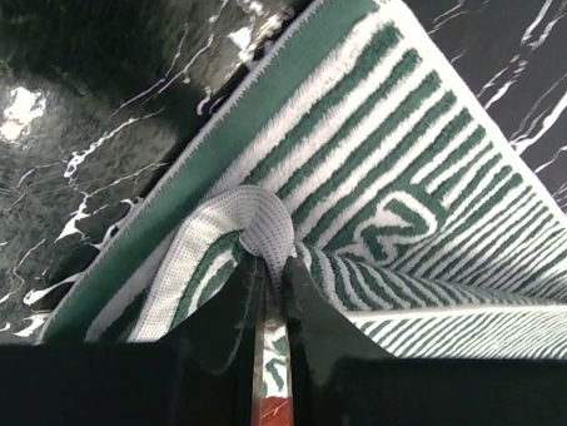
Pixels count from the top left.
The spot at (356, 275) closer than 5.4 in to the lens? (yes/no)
No
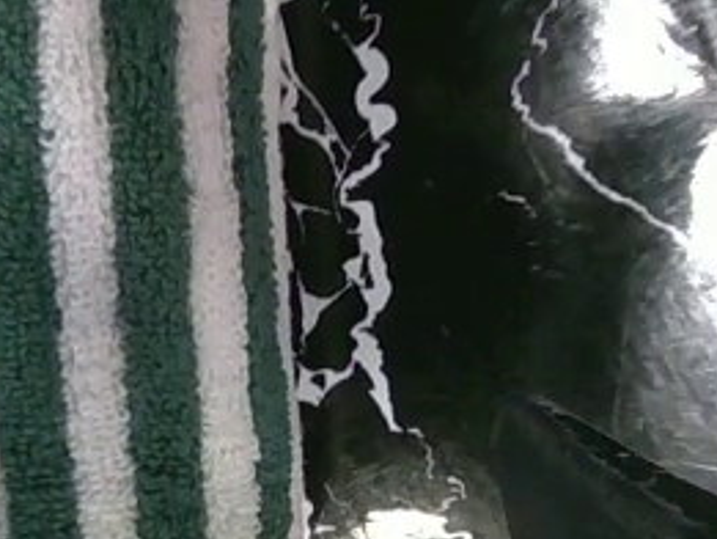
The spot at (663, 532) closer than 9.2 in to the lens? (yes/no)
Yes
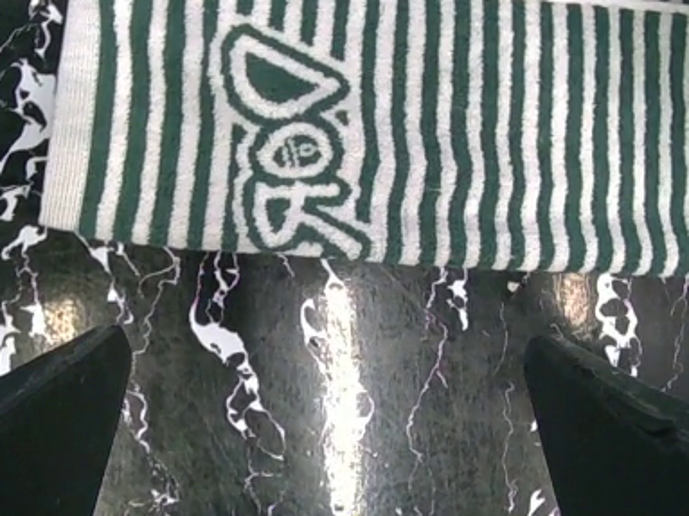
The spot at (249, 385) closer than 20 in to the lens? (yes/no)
Yes
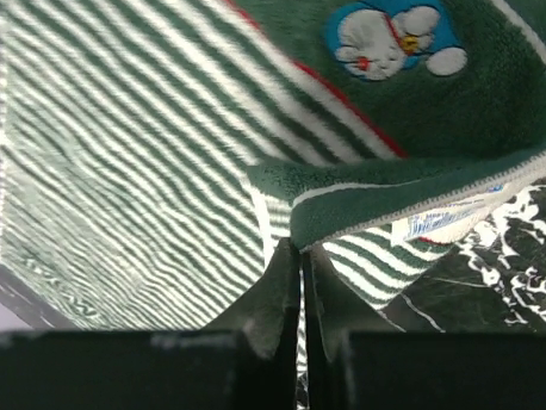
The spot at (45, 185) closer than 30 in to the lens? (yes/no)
Yes
